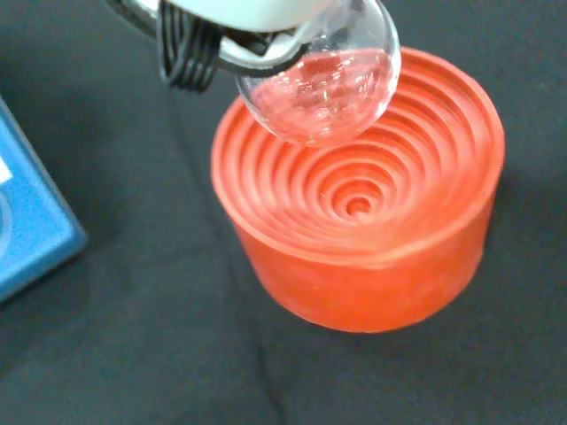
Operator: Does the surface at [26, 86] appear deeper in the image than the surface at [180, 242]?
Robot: yes
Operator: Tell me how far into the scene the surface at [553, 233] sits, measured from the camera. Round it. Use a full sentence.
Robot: In this image, the depth of the surface at [553, 233] is roughly 20 cm.
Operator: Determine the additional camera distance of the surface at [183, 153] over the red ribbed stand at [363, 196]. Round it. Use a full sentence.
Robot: The offset in depth of the surface at [183, 153] relative to the red ribbed stand at [363, 196] is 6 cm.
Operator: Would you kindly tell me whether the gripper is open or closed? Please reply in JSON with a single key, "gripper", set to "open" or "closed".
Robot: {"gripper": "closed"}
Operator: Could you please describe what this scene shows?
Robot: A clear, rounded glass vessel is held at the top of the view, above an orange-red stand with concentric ridges. The stand rests on a dark surface, and part of a blue object is visible at the left edge.
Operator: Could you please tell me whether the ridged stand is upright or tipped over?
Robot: The stand is upright, with its ridged hollow facing up.
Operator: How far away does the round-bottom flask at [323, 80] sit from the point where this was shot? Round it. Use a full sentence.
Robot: From the look of it, the round-bottom flask at [323, 80] is 16 cm from the camera.
